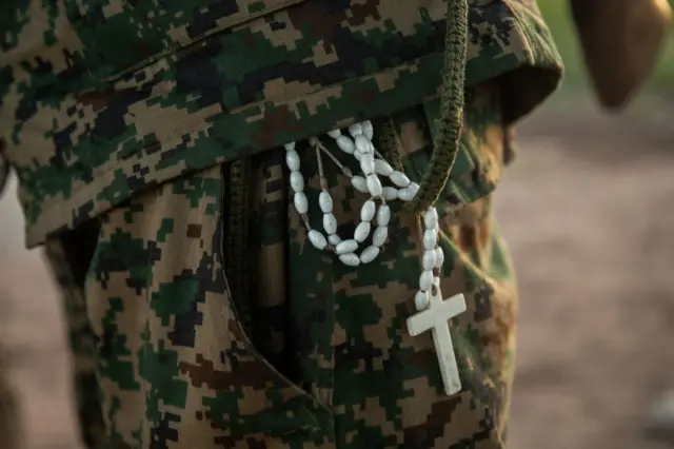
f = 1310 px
Operator: The white cross pendant — how wide is it in reality? [inches] Reply in plain English.
Robot: Roughly 0.9 inches.
Operator: how long is the white cross pendant actually, not in the image
[inches] Reply in plain English.
Robot: That's around 1.7 inches.
Operator: Camera distance of the white cross pendant? [inches] Reply in plain English.
Robot: Depth: 19.4 inches.
